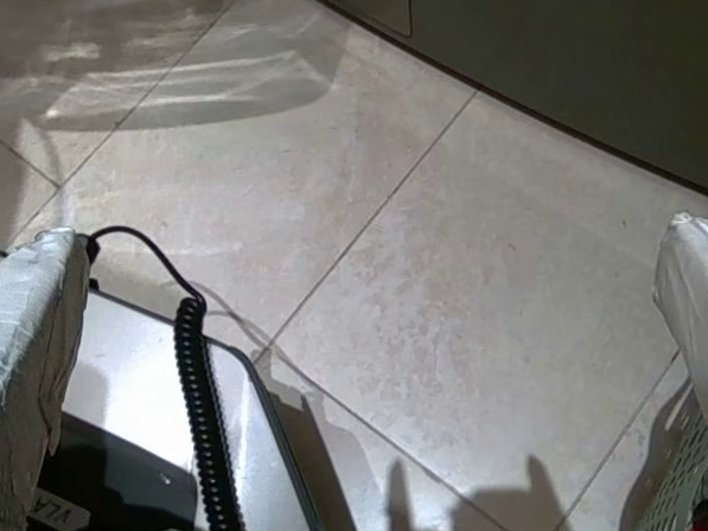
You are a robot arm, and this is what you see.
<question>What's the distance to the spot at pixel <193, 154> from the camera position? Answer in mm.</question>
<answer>I'd say 932 mm.</answer>
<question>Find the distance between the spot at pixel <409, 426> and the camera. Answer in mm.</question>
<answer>Looks like 787 mm.</answer>
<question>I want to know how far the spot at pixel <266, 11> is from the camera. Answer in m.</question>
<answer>It's 1.000 m away.</answer>
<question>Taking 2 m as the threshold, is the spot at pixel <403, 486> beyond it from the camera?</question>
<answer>nope</answer>
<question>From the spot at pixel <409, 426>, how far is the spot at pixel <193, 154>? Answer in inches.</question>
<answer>approx 16.6 in</answer>
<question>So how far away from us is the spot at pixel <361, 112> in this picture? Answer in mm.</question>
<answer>It's about 930 mm away.</answer>
